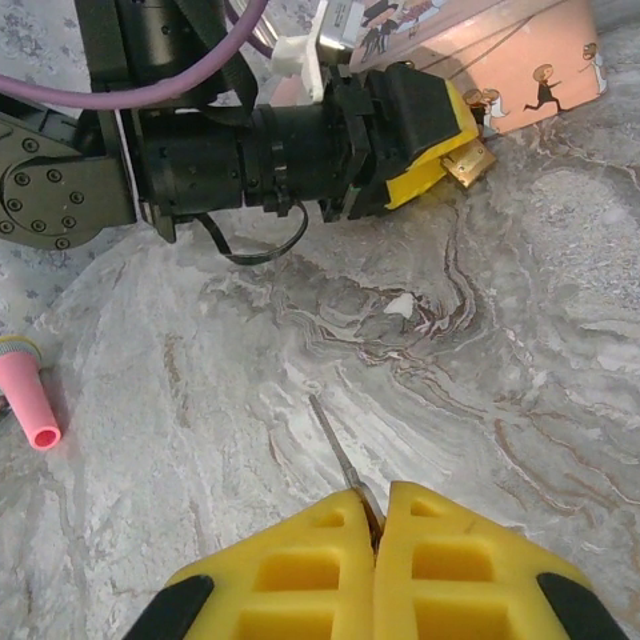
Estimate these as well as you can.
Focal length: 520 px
| TCP lateral offset to the thin key | left by 1.6 cm |
| the thin key forward offset from the fingertips along the gripper's pointing direction | 14.5 cm |
| in-hand camera vertical offset from the gripper's centerline to the pink box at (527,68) | up by 7.7 cm |
| sideways offset of the brass padlock from fingertips | right by 6.7 cm |
| side offset from the gripper to the pink box | right by 10.1 cm |
| estimated depth of the pink box | 32.8 cm |
